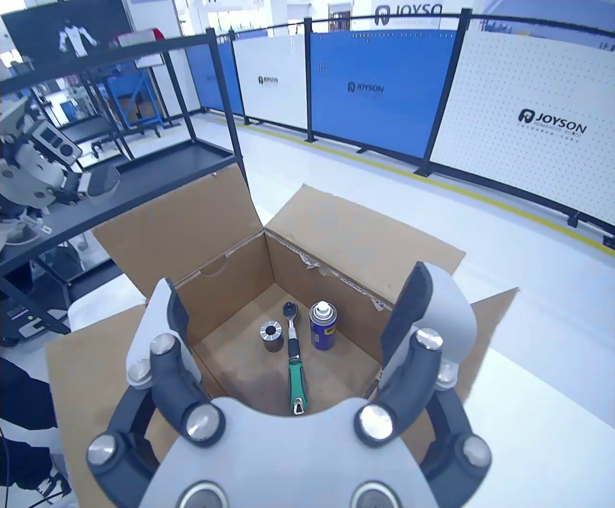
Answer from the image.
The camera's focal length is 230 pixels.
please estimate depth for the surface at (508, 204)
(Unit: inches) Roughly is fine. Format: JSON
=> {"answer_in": 67}
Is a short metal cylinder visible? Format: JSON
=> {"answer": true}
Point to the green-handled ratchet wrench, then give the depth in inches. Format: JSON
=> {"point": [293, 356], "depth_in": 16}
